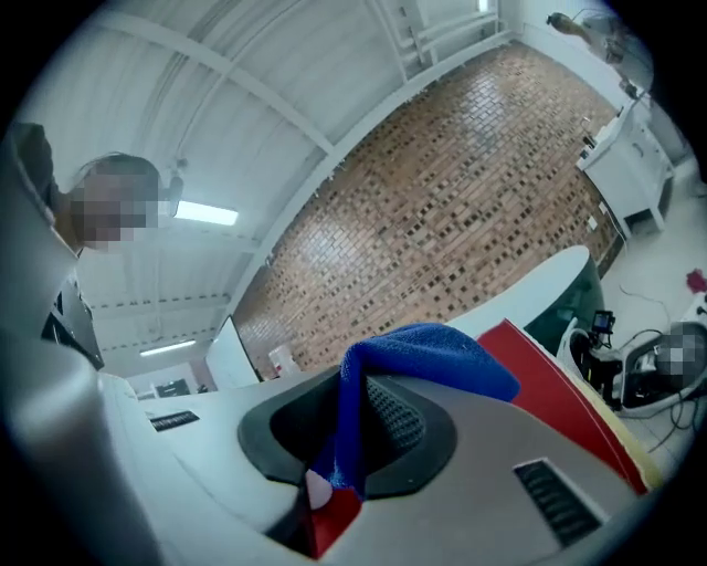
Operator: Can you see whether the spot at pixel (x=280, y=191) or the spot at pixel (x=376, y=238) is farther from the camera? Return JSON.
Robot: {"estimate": "spot at pixel (x=280, y=191)"}
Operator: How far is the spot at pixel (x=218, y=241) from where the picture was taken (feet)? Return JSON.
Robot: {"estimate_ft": 6.5}
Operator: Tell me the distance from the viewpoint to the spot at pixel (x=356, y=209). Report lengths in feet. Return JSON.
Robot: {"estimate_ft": 5.3}
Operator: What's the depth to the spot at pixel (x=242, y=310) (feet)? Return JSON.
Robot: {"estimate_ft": 9.0}
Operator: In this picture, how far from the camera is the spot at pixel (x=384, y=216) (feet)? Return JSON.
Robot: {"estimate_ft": 4.9}
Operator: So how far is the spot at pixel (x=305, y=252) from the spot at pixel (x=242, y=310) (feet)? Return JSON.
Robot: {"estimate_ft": 6.2}
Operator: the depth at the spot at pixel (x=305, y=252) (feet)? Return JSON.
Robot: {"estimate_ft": 6.4}
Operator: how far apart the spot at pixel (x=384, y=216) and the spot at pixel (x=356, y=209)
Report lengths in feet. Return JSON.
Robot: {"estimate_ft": 1.1}
